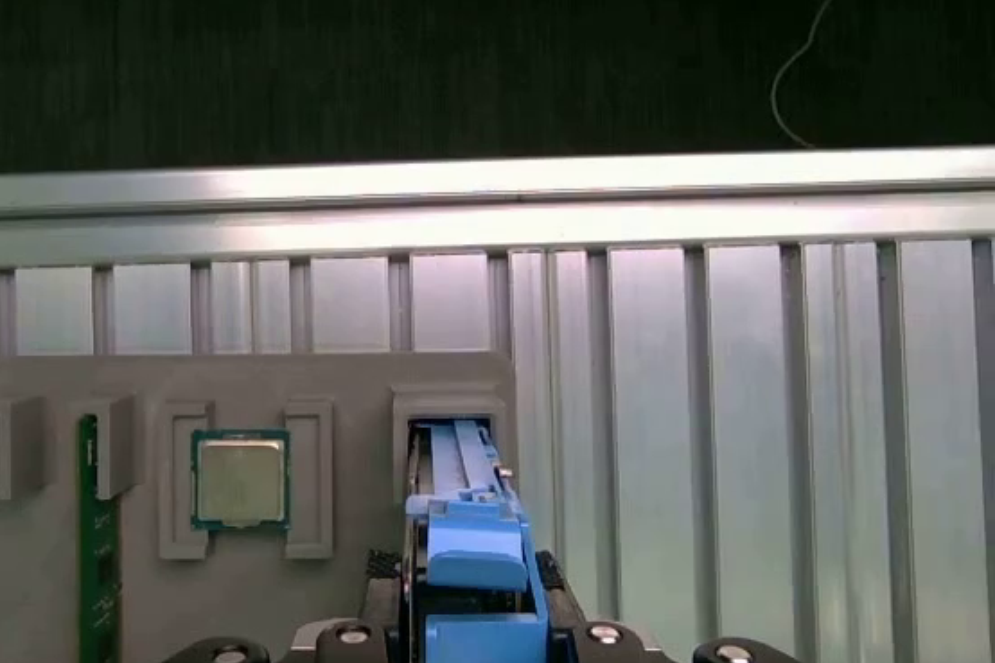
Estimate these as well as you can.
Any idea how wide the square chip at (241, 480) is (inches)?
My estimate is 1.4 inches.
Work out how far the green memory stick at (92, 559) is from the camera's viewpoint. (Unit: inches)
I'd estimate 10.0 inches.
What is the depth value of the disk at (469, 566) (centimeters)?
That's 12.9 centimeters.
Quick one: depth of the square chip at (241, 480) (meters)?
It's roughly 0.263 meters from the lens.
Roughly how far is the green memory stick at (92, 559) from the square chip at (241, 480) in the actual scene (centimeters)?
Best guess: 5.9 centimeters.
